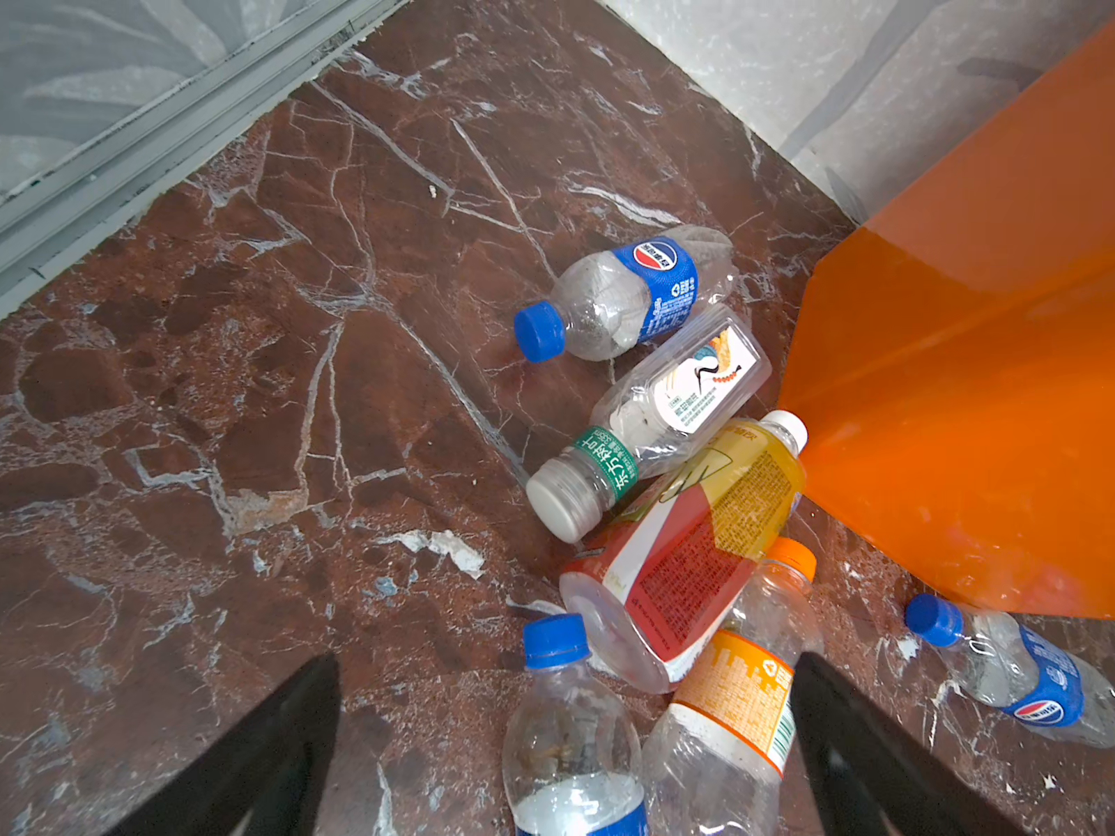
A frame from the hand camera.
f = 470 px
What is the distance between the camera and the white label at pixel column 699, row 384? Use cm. That's 26.4 cm.
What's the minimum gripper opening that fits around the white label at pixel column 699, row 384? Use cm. Approximately 3.0 cm.
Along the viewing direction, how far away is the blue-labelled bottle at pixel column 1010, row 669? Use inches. The camera is 12.6 in from the blue-labelled bottle at pixel column 1010, row 669.
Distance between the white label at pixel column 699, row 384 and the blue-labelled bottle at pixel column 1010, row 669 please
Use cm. Around 29.6 cm, point to point.
